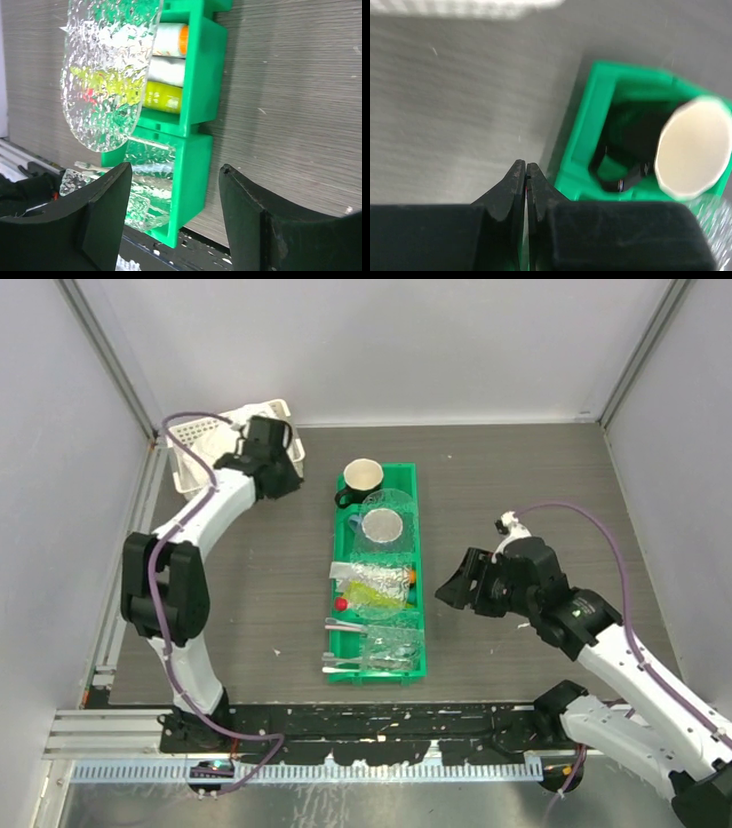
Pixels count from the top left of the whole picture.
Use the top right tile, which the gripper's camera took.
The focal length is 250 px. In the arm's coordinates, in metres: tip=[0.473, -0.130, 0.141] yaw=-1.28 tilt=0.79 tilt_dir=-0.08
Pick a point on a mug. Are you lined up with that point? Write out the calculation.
Mug: pixel (693, 146)
Spot straight below the gripper: (489, 138)
Offset right in the image ≈ 0.150 m
Offset up in the image ≈ 0.001 m
Image right, in the arm's axes = (cos(yaw), sin(yaw)) = (cos(-1.28), sin(-1.28)) = (0.287, -0.958)
Image up, in the arm's axes = (-sin(yaw), cos(yaw)) = (0.958, 0.287)
Move = offset right × image right + offset up × image up = 0.150 × (0.287, -0.958) + 0.001 × (0.958, 0.287) = (0.044, -0.143) m
New position = tip + move = (0.473, -0.130) + (0.044, -0.143) = (0.517, -0.273) m
Length of the move = √(0.044² + (-0.143)²) = 0.150 m
Lined up (within 0.02 m)? 0.150 ≥ 0.02, so no
